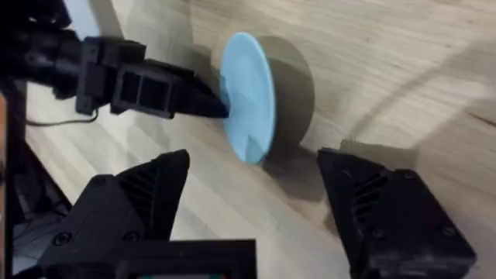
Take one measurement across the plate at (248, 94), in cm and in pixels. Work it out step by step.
True size ≈ 11.1 cm
Opposite edges: (243, 33), (253, 163)
Size in pixels = √((253 − 243)² + (163 − 33)²) = 130 px
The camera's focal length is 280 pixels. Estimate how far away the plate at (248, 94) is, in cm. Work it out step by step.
Distance = focal length × true size / size in pixels = 280 × 11.1 / 130 = 23.9 cm
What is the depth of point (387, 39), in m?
0.203
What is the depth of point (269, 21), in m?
0.260
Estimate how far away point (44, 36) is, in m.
0.245
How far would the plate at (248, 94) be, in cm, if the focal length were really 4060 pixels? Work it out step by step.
Distance = focal length × true size / size in pixels = 4060 × 11.1 / 130 = 346.7 cm
